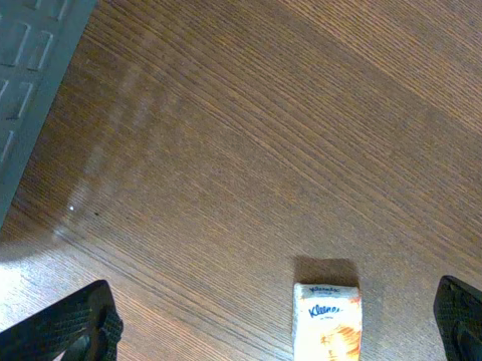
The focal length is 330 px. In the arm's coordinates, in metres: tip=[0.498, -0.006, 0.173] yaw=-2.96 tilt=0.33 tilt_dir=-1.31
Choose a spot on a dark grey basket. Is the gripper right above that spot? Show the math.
Dark grey basket: at (16, 35)
Going straight down, the gripper lands at: (281, 194)
Gap right in the image ≈ -0.159 m
Gap up in the image ≈ 0.107 m
Image right, in the arm's axes = (cos(yaw), sin(yaw)) = (cos(-2.96), sin(-2.96)) = (-0.984, -0.181)
Image up, in the arm's axes = (-sin(yaw), cos(yaw)) = (0.181, -0.984)
Move = gap right × image right + gap up × image up = -0.159 × (-0.984, -0.181) + 0.107 × (0.181, -0.984) = (0.176, -0.077) m
New position = tip + move = (0.498, -0.006) + (0.176, -0.077) = (0.674, -0.083) m
Length of the move = √(0.176² + (-0.077)²) = 0.192 m
Lined up (within 0.02 m)? 0.192 ≥ 0.02, so no
